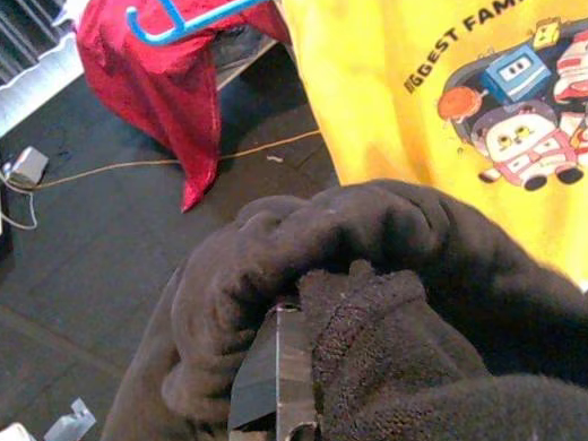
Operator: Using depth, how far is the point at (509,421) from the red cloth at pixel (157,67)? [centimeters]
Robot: 109.6 centimeters.
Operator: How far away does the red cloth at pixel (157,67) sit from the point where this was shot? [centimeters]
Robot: 103.0 centimeters.
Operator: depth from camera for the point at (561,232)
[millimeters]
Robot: 433 millimeters.
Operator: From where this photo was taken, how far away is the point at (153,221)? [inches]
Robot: 49.5 inches.
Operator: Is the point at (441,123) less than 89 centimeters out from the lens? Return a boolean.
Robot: True
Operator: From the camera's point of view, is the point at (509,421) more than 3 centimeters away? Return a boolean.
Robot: True
